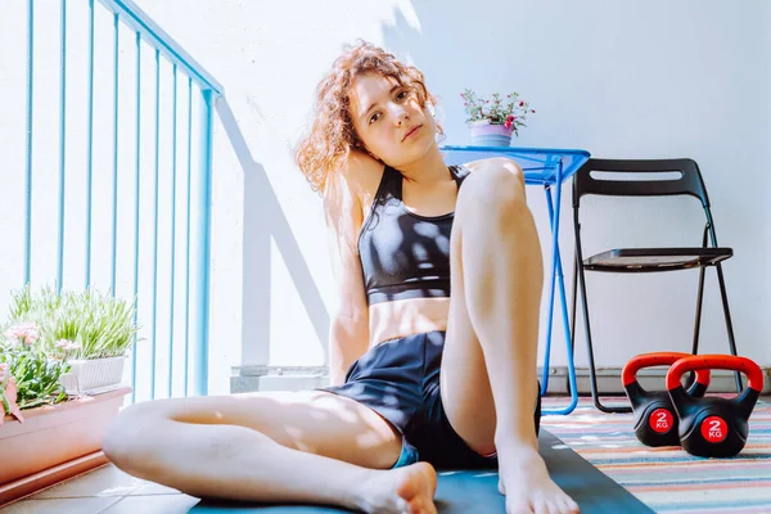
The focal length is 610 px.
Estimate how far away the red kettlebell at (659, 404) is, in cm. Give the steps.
Endpoints: (665, 351), (665, 446)
Actual size: about 23.5 cm
Size in the image = 446 - 351 = 95 px
Depth = focal length * actual size / size in the image = 610 * 23.5 / 95 = 150.9 cm
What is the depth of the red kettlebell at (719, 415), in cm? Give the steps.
Endpoints: (714, 354), (714, 457)
Actual size: about 23.6 cm
Size in the image = 457 - 354 = 103 px
Depth = focal length * actual size / size in the image = 610 * 23.6 / 103 = 139.8 cm
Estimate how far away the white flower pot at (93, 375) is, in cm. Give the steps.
Endpoints: (60, 379), (123, 374)
Actual size: about 13.4 cm
Size in the image = sqrt((123 - 60)^2 + (379 - 374)^2) = 63 px
Depth = focal length * actual size / size in the image = 610 * 13.4 / 63 = 129.7 cm
